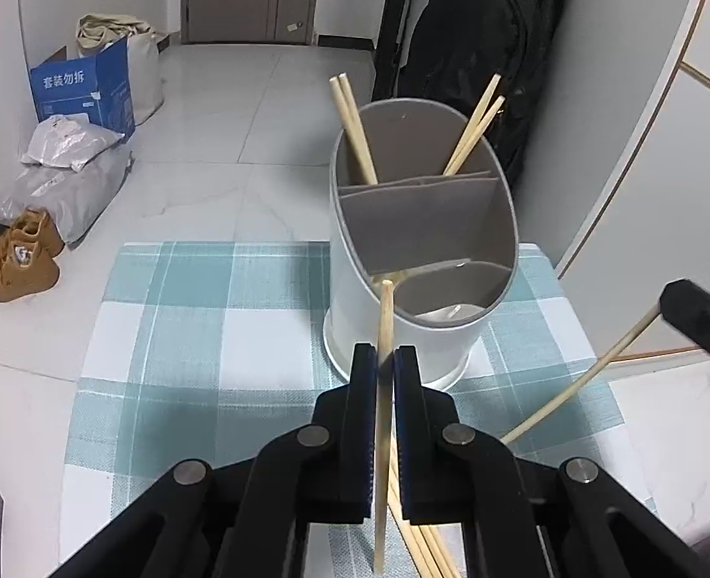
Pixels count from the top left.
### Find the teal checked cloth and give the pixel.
203,312

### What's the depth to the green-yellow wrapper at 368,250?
I don't see a green-yellow wrapper.

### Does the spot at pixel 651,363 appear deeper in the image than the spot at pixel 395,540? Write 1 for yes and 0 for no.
1

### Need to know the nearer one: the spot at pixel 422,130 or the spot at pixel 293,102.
The spot at pixel 422,130

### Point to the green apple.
The camera can't see the green apple from here.

